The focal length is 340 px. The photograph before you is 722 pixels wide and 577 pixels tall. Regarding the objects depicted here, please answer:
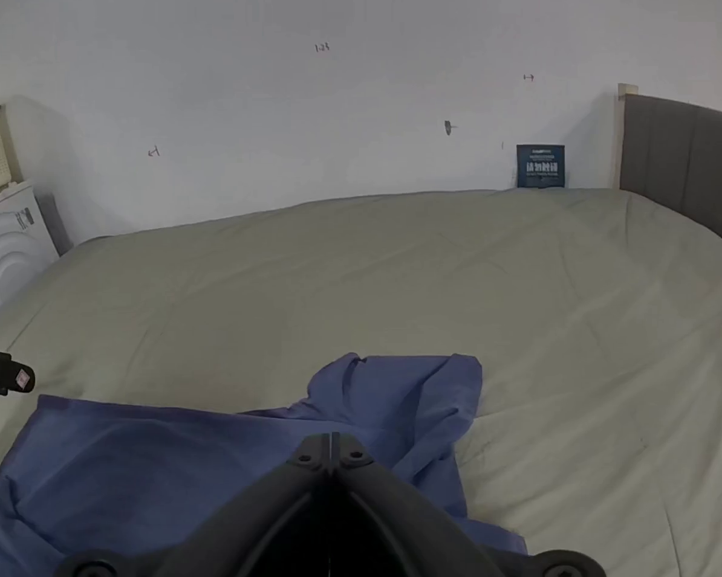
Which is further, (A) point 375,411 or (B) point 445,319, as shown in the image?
(B) point 445,319

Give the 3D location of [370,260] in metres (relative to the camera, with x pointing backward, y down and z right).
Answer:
(-0.610, -0.050, 0.017)

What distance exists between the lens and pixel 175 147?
97.9 centimetres

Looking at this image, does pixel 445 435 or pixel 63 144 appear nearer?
pixel 445 435

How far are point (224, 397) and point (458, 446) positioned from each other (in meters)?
0.258

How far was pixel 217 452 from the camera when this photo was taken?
0.939 feet

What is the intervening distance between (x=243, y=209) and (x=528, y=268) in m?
0.909

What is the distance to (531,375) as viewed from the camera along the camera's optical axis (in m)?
0.341

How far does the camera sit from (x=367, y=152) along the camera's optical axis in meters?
0.990

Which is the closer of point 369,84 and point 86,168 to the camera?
point 369,84

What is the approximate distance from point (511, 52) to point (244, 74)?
31.60 inches

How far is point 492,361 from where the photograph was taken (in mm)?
369

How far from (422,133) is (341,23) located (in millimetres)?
407

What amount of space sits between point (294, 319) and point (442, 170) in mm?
756

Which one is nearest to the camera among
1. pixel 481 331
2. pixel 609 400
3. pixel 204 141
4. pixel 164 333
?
pixel 609 400

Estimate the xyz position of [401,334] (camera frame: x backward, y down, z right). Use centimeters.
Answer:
(-42.7, 5.8, 5.2)

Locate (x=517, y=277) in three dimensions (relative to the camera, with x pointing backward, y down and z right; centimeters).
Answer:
(-50.5, -1.7, 24.5)

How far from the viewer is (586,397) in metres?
0.303

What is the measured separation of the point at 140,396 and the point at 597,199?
42.20 inches

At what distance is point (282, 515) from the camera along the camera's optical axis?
65 mm

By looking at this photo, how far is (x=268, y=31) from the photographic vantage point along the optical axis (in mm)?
798

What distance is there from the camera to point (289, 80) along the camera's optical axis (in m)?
0.879

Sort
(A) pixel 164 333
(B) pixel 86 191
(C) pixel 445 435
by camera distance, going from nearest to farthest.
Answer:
(C) pixel 445 435 → (A) pixel 164 333 → (B) pixel 86 191
